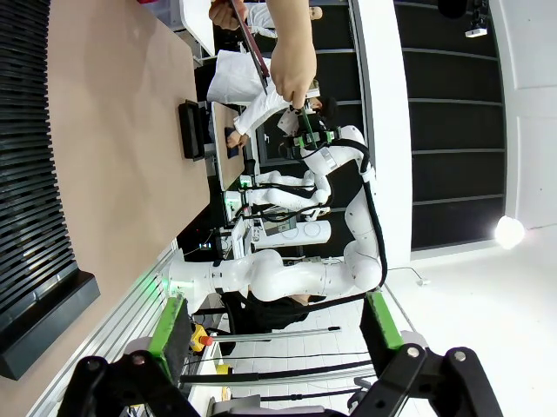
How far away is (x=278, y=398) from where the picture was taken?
152.2cm

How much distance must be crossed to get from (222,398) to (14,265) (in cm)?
126.9

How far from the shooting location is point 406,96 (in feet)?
14.882

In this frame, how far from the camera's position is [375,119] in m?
4.644

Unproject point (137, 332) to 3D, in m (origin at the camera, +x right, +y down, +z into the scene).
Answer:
(-0.385, 0.327, 0.766)

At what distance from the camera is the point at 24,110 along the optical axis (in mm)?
248

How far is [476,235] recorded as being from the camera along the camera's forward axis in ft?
17.643

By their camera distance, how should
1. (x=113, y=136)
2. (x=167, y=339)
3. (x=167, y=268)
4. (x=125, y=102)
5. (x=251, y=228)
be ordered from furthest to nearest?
(x=251, y=228), (x=167, y=268), (x=125, y=102), (x=113, y=136), (x=167, y=339)

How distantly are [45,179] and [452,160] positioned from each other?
580.1 cm

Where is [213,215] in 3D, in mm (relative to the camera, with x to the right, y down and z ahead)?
(-434, 18, 2092)

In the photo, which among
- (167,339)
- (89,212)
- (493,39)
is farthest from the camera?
(493,39)

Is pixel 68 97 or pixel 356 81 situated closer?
pixel 68 97

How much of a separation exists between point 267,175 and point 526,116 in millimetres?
4690

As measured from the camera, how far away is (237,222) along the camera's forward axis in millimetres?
2341

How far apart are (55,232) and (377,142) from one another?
16.215 ft

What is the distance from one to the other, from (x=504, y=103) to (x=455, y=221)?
2.486 metres

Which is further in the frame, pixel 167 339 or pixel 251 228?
pixel 251 228

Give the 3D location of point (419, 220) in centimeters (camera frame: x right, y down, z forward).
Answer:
(254.0, 12.6, 528.2)

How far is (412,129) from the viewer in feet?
15.756

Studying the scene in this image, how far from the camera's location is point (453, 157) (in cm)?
492.7

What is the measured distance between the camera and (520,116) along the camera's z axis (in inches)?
165.52

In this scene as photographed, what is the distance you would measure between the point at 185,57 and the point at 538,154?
5.600 meters

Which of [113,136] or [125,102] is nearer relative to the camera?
[113,136]
